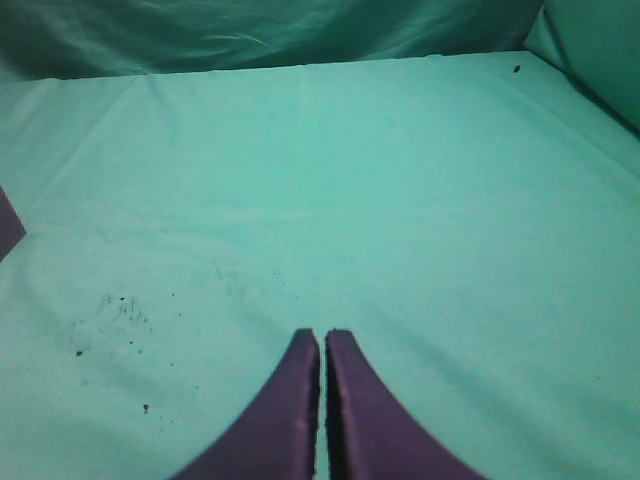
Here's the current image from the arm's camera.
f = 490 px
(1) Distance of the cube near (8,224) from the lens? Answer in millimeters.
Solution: It's roughly 351 mm from the lens.
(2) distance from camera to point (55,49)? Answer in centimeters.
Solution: Roughly 61.1 cm from the viewpoint.
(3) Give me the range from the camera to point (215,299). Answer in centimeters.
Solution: Close to 31.7 cm.
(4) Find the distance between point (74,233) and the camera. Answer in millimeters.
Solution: Depth: 375 mm.
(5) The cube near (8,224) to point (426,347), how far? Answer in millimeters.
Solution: Around 299 mm.
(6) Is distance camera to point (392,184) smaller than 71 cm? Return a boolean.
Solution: True
